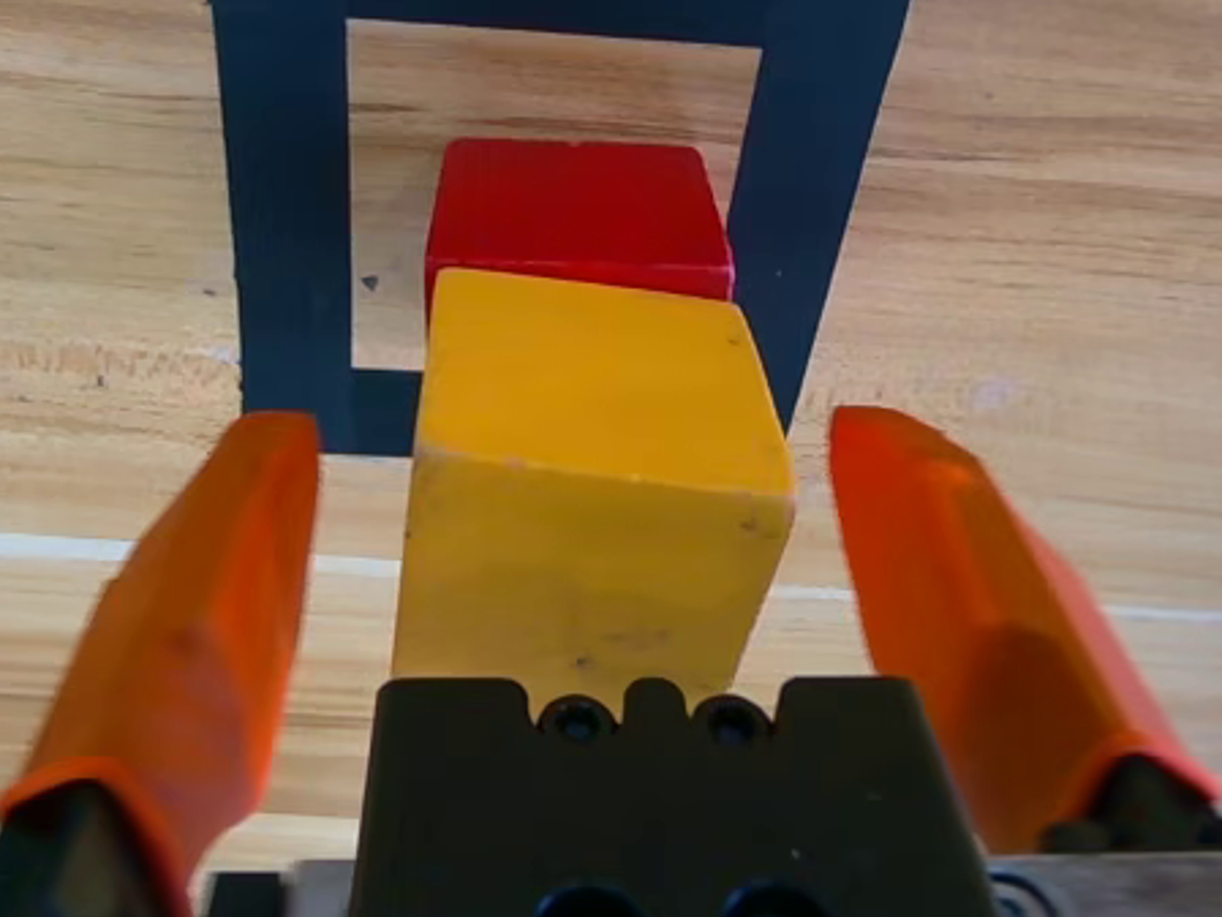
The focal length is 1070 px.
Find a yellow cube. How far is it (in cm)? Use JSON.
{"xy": [597, 461], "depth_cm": 10.9}
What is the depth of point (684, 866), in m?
0.070
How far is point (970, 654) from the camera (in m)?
0.111
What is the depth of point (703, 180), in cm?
15.7
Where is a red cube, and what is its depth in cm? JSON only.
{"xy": [572, 221], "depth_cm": 14.5}
